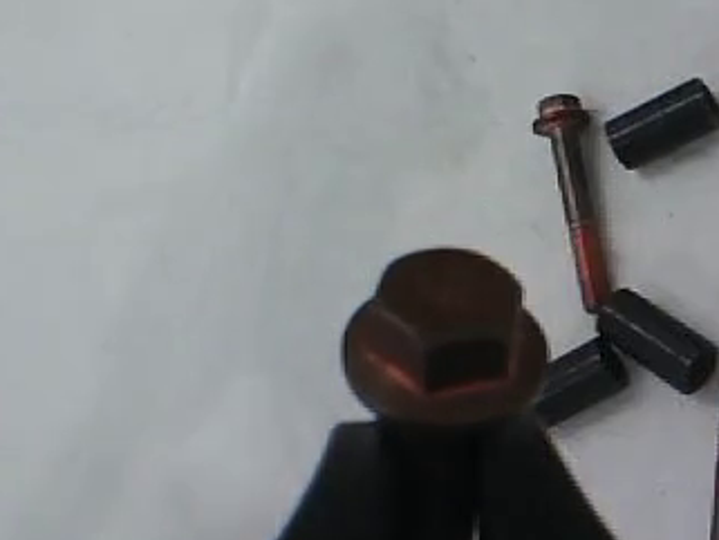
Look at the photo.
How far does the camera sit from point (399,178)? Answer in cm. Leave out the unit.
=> 41.9
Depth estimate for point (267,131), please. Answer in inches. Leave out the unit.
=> 18.3
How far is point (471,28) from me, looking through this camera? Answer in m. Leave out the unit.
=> 0.412
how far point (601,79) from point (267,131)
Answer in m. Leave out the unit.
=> 0.153
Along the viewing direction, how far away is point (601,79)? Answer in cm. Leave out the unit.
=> 37.4
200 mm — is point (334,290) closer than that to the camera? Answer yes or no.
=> no
